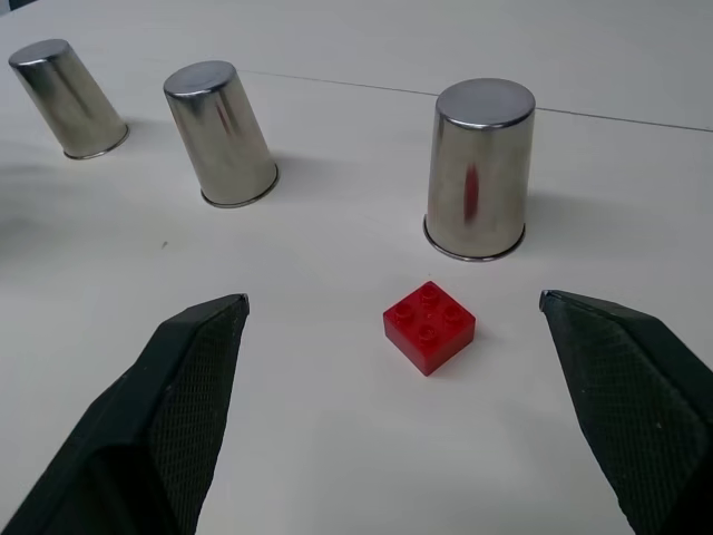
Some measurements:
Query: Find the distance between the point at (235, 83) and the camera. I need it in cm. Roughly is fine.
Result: Around 26 centimeters
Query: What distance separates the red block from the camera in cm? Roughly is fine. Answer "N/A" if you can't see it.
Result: Around 19 centimeters
